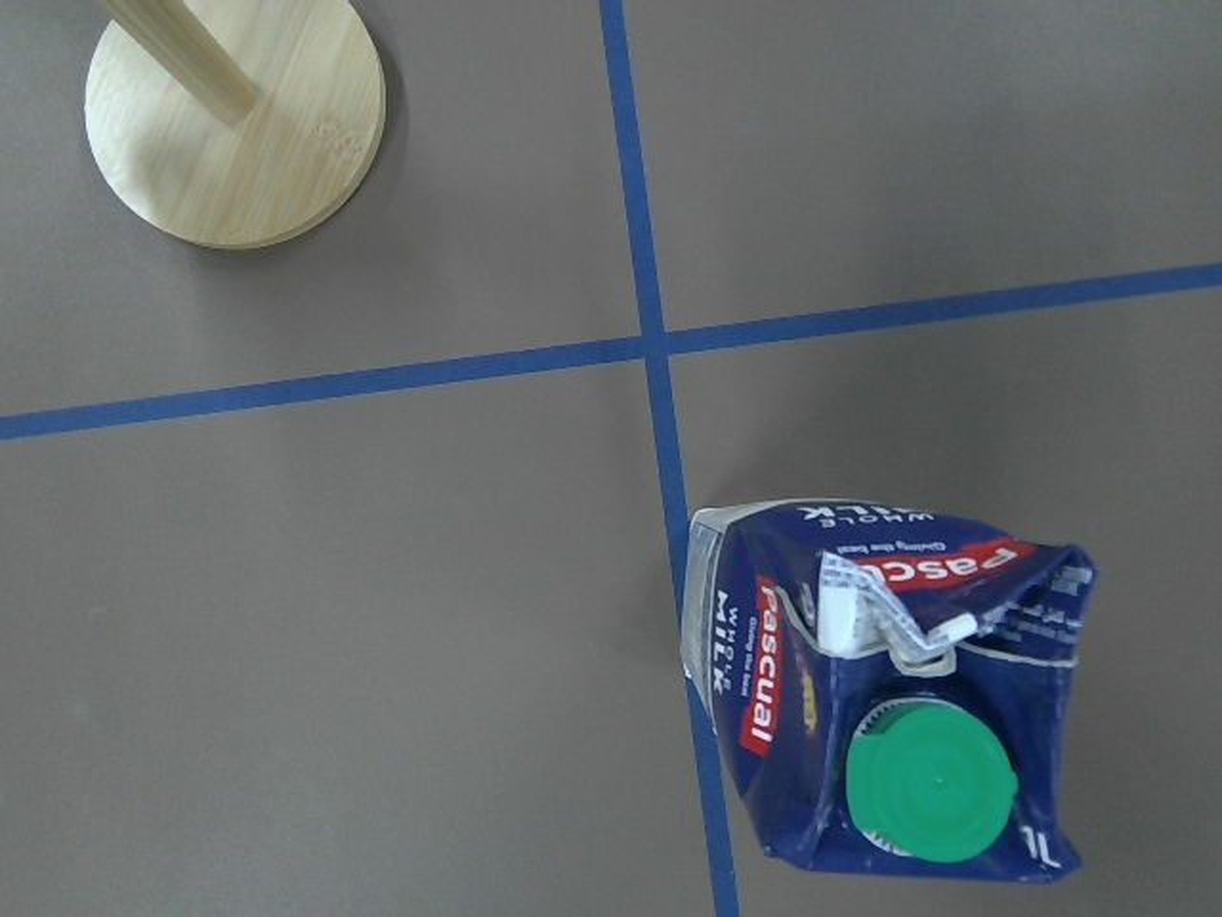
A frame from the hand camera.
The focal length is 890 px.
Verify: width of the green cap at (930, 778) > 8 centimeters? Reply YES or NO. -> NO
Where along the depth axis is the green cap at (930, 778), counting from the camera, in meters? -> 0.180
